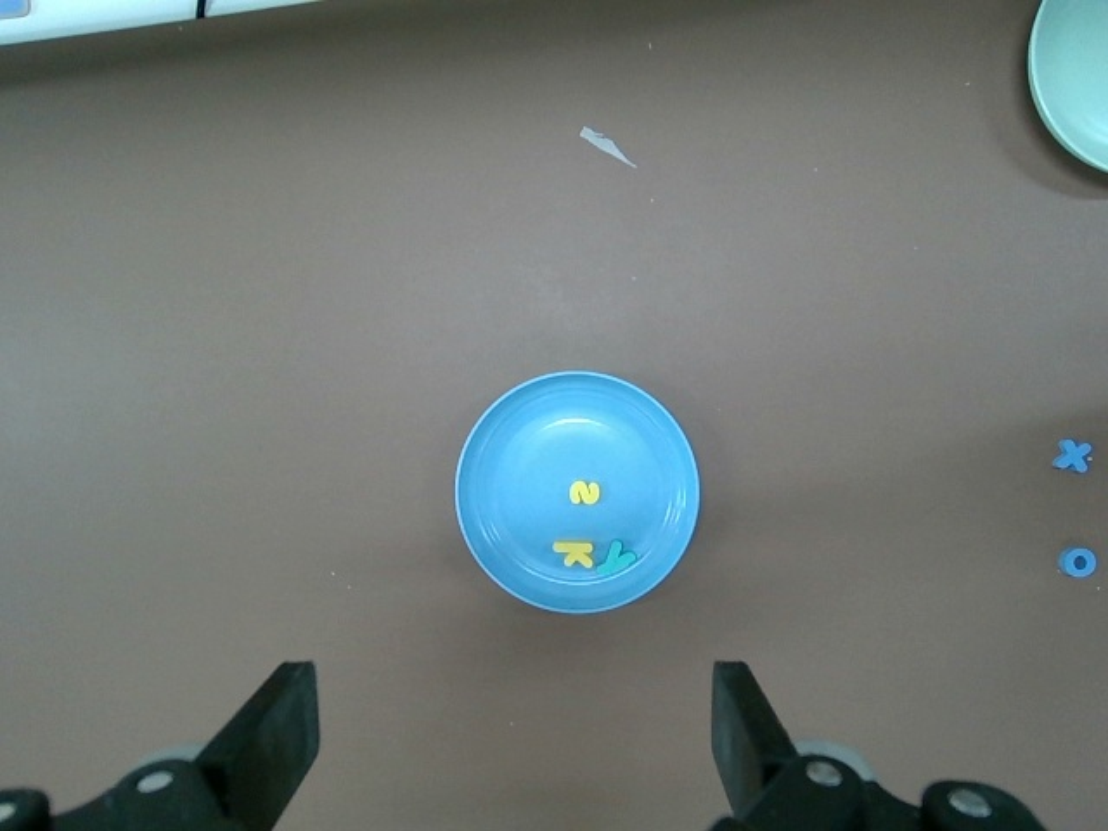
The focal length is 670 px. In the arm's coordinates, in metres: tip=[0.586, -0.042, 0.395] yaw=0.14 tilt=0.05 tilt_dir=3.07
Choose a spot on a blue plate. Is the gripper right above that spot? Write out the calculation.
Blue plate: pixel (520, 450)
Spot straight below the gripper: (573, 461)
Offset right in the picture ≈ -0.044 m
Offset up in the picture ≈ 0.009 m
Picture right, in the arm's axes = (cos(yaw), sin(yaw)) = (cos(0.14), sin(0.14)) = (0.990, 0.140)
Picture up, in the arm's axes = (-sin(yaw), cos(yaw)) = (-0.140, 0.990)
Move = offset right × picture right + offset up × picture up = -0.044 × (0.990, 0.140) + 0.009 × (-0.140, 0.990) = (-0.045, 0.003) m
Goal = tip + move = (0.586, -0.042) + (-0.045, 0.003) = (0.541, -0.039) m
Length of the move = √((-0.045)² + 0.003²) = 0.045 m
Lined up (within 0.02 m)? 0.045 ≥ 0.02, so no
